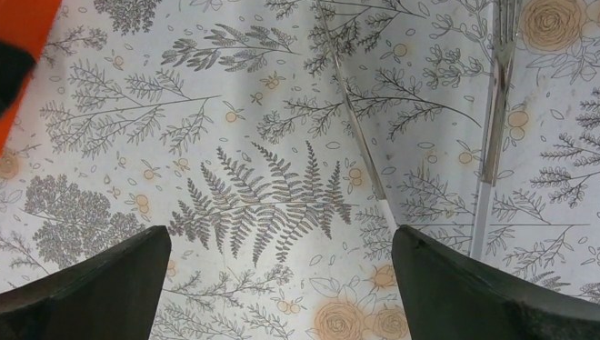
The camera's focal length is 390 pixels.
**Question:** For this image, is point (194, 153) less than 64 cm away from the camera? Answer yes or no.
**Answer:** Yes

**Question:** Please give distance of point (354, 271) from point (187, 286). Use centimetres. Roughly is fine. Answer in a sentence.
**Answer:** The Euclidean distance from point (354, 271) to point (187, 286) measures 14 cm.

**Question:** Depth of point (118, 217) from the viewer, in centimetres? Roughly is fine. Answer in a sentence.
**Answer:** Along the camera's viewing axis, point (118, 217) is 34 cm out.

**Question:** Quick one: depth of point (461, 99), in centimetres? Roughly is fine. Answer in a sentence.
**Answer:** The depth at point (461, 99) is 28 cm.

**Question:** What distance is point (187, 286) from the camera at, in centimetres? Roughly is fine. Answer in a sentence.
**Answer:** In camera coordinates, point (187, 286) has a depth of 33 cm.

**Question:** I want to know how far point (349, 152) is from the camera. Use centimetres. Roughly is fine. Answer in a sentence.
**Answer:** The depth at point (349, 152) is 30 cm.

